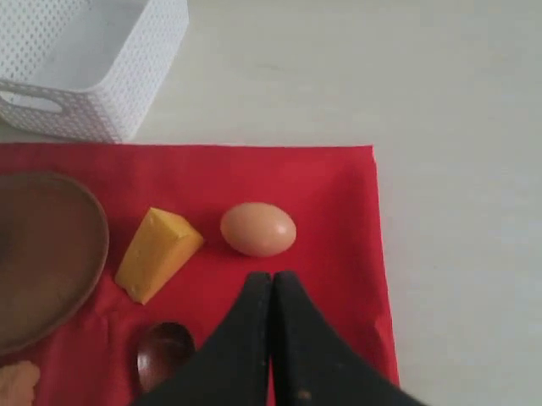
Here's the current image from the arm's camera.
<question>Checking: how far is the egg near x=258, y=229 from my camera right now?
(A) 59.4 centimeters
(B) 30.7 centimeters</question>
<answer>(B) 30.7 centimeters</answer>
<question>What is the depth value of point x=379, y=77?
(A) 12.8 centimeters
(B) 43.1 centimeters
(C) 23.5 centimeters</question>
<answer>(B) 43.1 centimeters</answer>
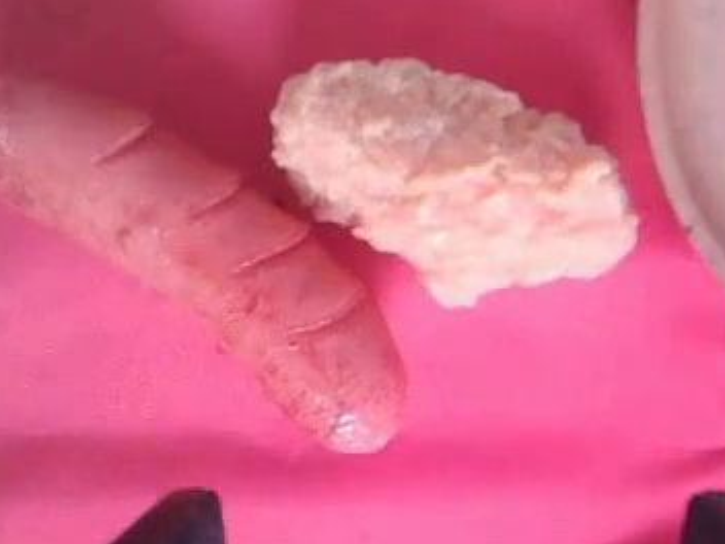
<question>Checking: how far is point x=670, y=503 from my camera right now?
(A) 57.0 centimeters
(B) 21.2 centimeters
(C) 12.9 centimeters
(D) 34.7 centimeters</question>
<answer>(B) 21.2 centimeters</answer>
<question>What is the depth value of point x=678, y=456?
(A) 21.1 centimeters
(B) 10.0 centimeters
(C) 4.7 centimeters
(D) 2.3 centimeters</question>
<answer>(A) 21.1 centimeters</answer>
